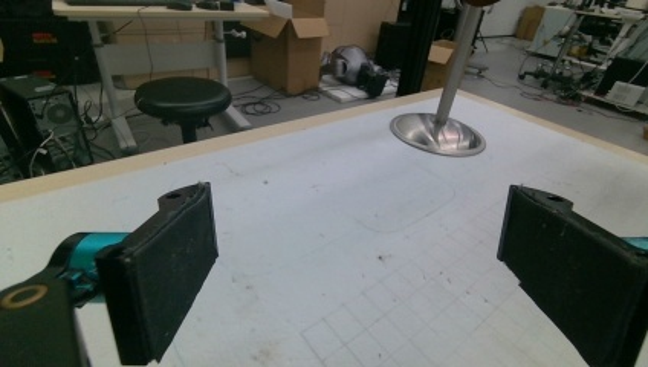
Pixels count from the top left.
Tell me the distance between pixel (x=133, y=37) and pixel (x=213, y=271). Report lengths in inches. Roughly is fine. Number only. 77
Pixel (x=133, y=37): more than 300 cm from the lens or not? nope
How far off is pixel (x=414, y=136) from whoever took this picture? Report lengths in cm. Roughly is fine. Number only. 50
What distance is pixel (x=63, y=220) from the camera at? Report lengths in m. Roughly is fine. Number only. 0.29
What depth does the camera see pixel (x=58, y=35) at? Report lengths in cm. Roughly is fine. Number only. 209
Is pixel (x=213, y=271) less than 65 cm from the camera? yep
